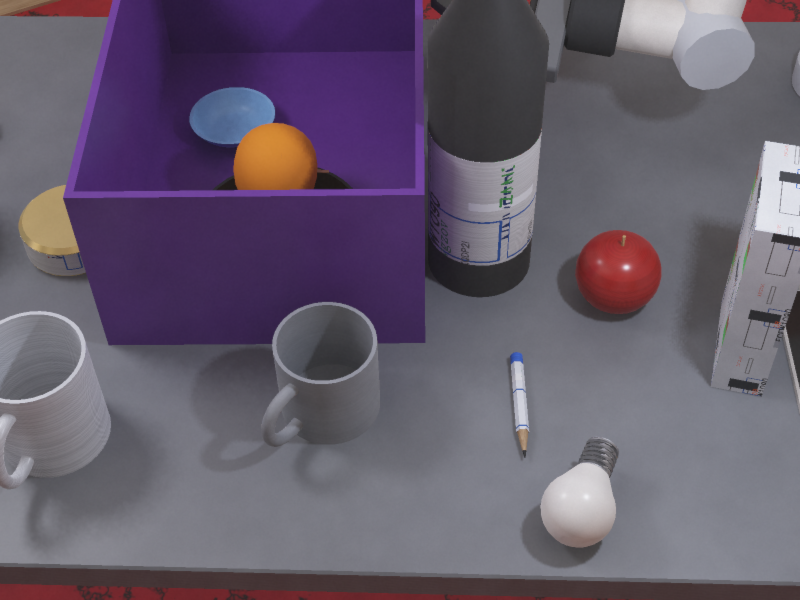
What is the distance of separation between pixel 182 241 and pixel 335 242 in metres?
0.114

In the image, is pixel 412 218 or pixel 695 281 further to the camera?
pixel 695 281

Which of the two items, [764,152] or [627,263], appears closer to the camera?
[764,152]

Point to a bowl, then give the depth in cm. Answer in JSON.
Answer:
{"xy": [230, 115], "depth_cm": 121.0}

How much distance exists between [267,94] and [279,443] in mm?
429

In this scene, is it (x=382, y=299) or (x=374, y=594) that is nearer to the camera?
(x=382, y=299)

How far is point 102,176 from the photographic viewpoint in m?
0.998

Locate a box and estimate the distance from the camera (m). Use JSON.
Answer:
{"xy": [761, 275], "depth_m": 0.894}

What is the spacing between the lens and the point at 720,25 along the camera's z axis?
101.0cm

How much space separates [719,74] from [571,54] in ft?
0.834

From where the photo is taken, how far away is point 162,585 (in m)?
0.923

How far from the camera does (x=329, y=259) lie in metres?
0.958

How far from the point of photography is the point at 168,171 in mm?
1167

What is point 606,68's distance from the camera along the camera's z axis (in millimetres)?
1256

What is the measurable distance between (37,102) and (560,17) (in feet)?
1.722

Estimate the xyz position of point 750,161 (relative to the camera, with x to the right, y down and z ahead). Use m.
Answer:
(0.323, -0.128, 1.166)

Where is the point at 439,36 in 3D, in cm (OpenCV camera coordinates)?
(2.8, -18.8, 90.1)

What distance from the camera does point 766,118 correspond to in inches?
47.41

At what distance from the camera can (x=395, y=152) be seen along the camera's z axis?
3.866 ft
